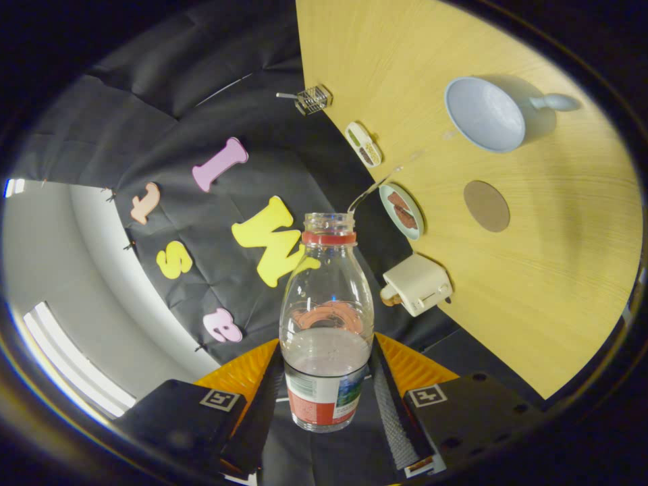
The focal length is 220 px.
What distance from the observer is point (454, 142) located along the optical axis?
282mm

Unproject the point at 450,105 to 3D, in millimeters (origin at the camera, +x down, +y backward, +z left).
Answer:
(-147, -139, -116)

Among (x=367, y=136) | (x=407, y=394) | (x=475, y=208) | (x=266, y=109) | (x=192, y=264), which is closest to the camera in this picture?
(x=407, y=394)

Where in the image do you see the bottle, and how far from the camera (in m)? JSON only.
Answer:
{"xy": [327, 317], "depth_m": 0.104}

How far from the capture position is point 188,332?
3.749 feet

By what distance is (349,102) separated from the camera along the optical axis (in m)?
0.506

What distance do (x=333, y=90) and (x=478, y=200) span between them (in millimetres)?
539

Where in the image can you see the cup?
[486,113]

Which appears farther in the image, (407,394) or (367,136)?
(367,136)

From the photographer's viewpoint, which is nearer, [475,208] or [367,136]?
[475,208]

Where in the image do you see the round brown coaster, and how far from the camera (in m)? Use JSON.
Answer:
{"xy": [487, 206], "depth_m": 0.303}

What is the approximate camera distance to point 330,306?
0.342 ft

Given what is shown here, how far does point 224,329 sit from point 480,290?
1246 mm

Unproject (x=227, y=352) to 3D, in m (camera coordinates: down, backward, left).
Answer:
(0.773, -1.126, 0.606)

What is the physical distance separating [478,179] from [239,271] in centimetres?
100.5

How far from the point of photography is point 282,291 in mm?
983

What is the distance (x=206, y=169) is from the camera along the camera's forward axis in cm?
90.4

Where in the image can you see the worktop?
(560, 290)

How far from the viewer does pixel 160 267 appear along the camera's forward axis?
3.500ft

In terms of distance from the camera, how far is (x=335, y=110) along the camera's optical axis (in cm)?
62.5

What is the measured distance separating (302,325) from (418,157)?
0.469m
